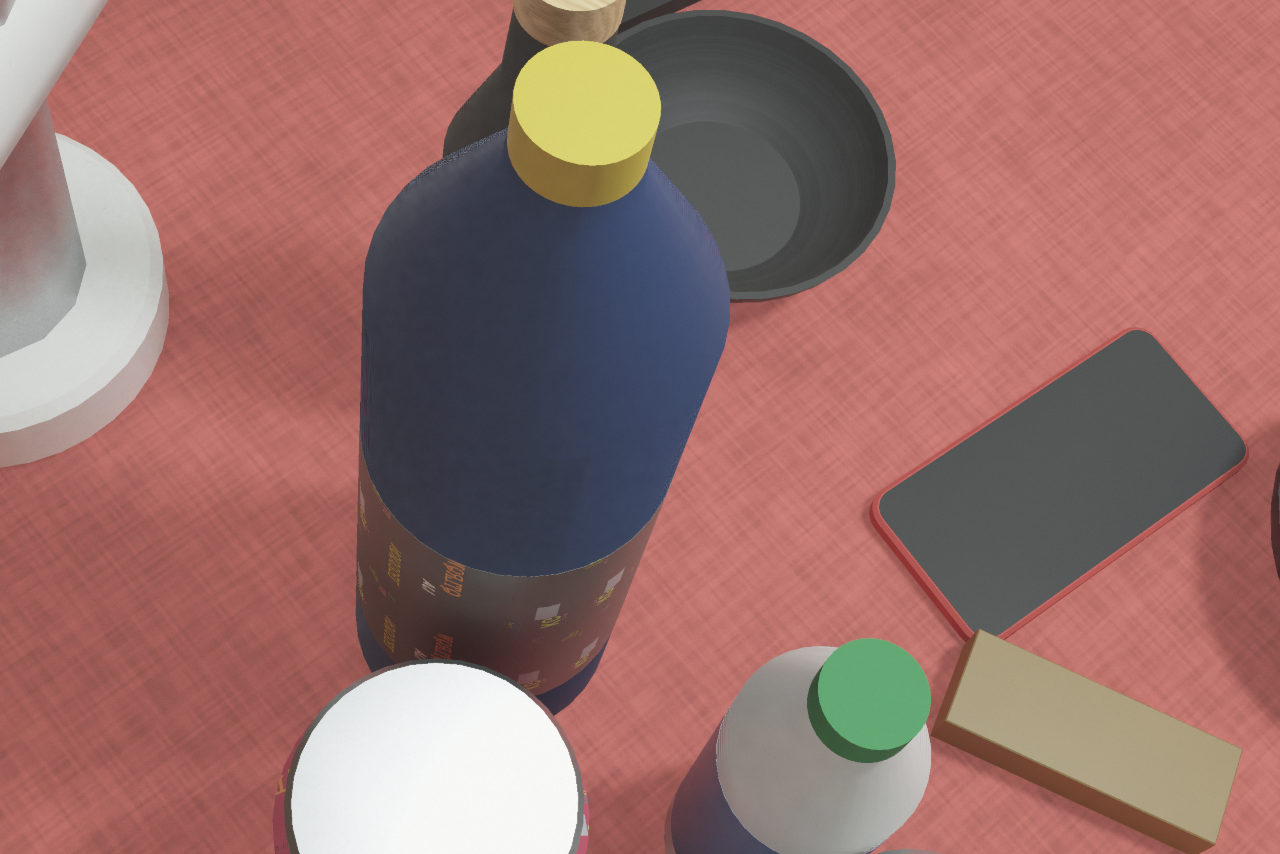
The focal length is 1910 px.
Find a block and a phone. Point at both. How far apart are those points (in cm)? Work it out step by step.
Block: pixel (1088, 743), depth ~ 65.4 cm
Phone: pixel (1058, 485), depth ~ 70.8 cm
Gap across the image ~ 8.7 cm
Depth gap = 70.8 - 65.4 = 5.4 cm
Distance = sqrt(gap across the image**2 + depth gap**2) = sqrt(8.7**2 + 5.4**2) = 10.2 cm
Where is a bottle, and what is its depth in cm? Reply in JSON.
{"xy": [810, 757], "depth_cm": 51.0}
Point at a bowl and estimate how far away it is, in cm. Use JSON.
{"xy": [767, 146], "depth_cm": 75.8}
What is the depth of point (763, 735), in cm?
52.3
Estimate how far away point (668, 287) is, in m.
0.425
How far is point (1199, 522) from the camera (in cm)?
71.9
